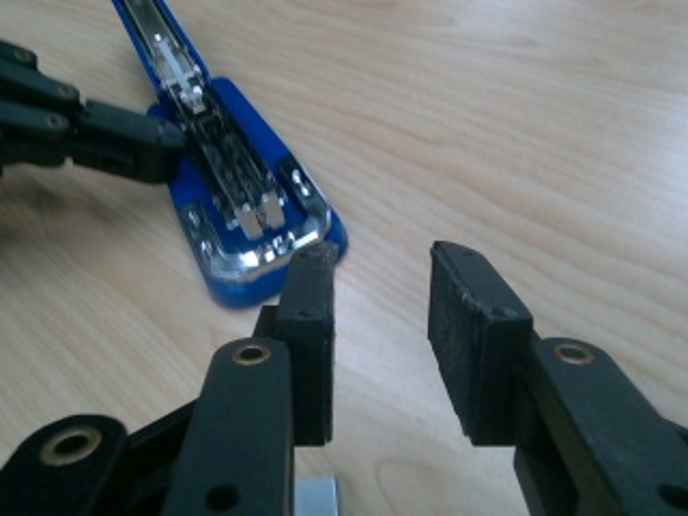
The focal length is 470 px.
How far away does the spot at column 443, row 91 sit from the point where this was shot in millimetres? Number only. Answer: 238
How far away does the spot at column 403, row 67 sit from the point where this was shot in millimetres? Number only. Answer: 253
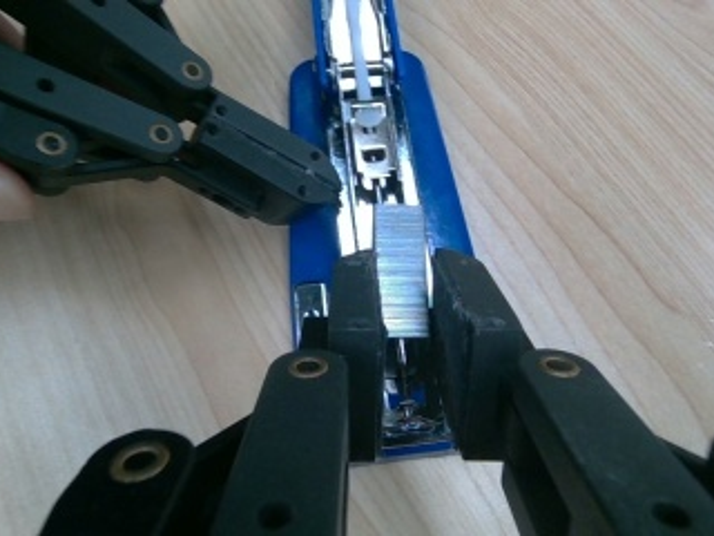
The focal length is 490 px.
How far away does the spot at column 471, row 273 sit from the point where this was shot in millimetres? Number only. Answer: 86
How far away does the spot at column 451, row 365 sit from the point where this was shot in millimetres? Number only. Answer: 79
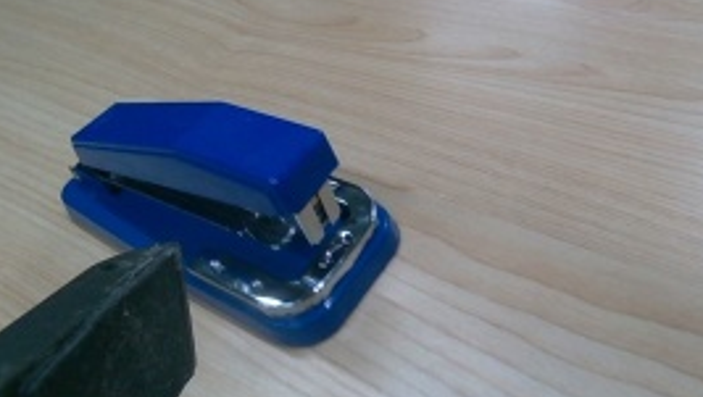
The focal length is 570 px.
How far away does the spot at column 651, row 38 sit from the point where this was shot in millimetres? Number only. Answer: 247
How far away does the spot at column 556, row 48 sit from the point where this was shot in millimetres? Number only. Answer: 257
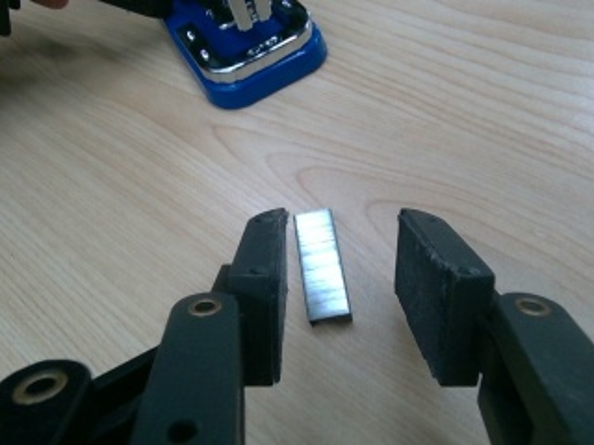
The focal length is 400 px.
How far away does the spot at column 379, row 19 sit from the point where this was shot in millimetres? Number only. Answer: 189
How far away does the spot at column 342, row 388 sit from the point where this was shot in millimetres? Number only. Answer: 112
